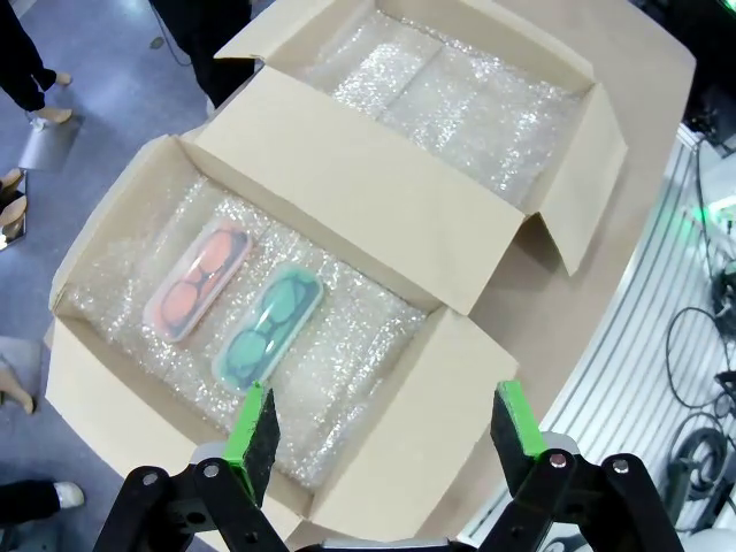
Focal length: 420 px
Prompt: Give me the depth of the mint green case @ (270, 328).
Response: ~47.8 cm

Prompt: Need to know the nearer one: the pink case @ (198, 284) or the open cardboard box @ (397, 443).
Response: the open cardboard box

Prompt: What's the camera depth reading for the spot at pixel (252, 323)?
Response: ~48.0 cm

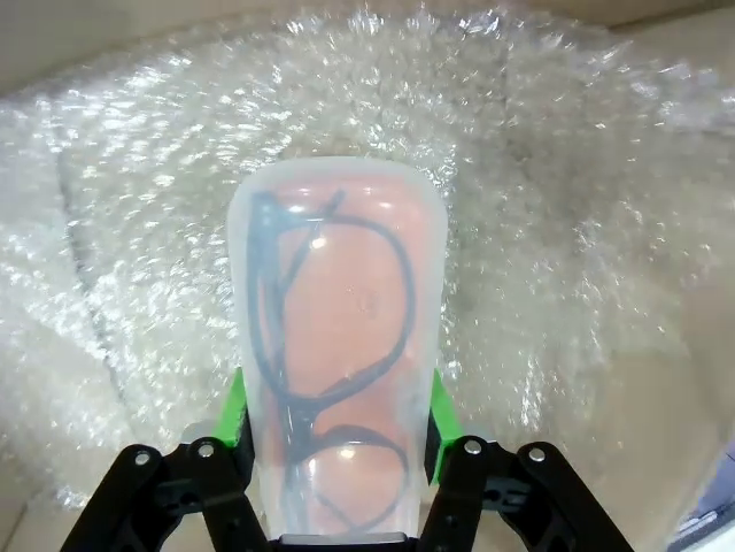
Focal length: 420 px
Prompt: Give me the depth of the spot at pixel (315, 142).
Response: ~13.2 cm

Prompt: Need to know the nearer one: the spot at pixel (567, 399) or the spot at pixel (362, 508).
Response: the spot at pixel (362, 508)

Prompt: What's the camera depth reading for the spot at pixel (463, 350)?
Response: ~15.8 cm

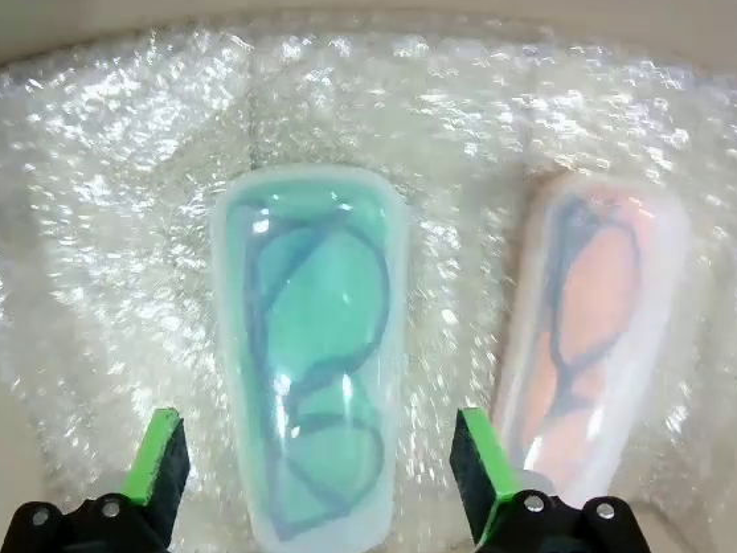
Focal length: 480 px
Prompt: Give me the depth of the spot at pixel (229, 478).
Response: ~19.1 cm

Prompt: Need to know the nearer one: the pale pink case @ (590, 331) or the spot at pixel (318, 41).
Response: the spot at pixel (318, 41)

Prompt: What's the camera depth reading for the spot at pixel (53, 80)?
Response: ~12.2 cm

